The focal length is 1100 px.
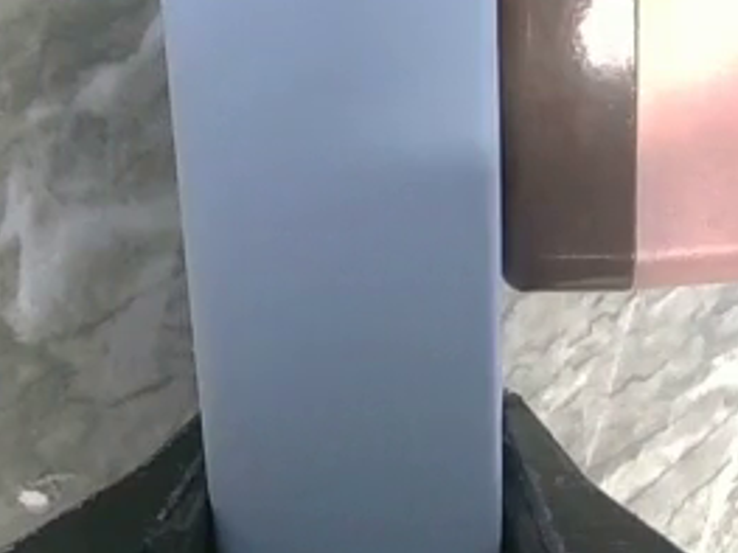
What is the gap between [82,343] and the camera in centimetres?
14.5

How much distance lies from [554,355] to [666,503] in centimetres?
5.2

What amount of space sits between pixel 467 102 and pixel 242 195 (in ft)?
0.065

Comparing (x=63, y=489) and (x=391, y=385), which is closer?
(x=391, y=385)

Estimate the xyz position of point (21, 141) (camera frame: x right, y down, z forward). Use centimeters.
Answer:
(-4.1, -1.6, 13.2)

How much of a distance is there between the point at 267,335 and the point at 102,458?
0.068 metres

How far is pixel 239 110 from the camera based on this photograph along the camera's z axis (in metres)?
0.089

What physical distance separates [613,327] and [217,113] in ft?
0.386

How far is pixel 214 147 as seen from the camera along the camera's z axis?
0.296 feet

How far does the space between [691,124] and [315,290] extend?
39 mm

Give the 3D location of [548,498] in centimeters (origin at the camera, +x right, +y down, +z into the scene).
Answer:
(1.7, 2.1, 10.1)

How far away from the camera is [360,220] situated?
9.1cm

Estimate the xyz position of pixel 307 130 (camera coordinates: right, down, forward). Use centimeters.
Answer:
(-0.5, -1.2, 8.9)

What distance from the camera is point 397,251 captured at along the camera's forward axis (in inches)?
3.61

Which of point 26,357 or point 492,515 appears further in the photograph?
point 26,357

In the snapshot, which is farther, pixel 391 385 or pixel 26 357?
pixel 26 357

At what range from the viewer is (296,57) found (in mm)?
87

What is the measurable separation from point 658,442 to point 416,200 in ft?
0.441

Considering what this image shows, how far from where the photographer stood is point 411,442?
3.81 inches

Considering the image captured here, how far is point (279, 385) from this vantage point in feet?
0.314

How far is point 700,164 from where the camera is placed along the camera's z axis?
0.102m
